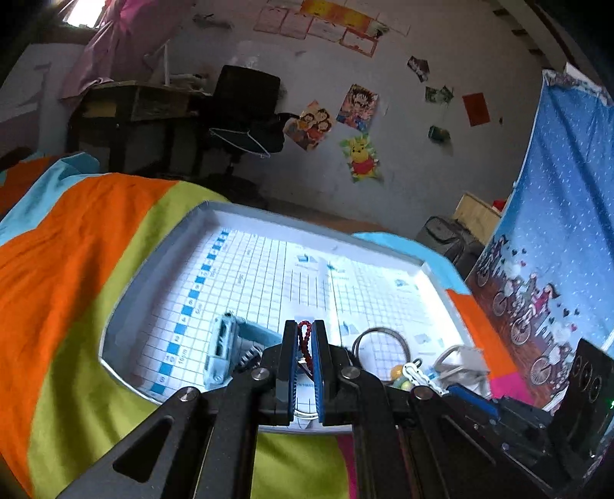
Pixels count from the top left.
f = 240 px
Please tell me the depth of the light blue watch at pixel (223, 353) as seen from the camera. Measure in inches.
About 5.2 inches.
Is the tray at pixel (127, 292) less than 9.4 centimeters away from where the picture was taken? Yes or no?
No.
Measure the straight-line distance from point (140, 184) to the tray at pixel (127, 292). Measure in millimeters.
About 292 millimeters.
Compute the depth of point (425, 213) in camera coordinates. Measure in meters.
About 2.073 meters.
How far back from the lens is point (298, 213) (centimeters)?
About 187.7 centimeters.
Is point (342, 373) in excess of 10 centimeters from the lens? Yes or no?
No.
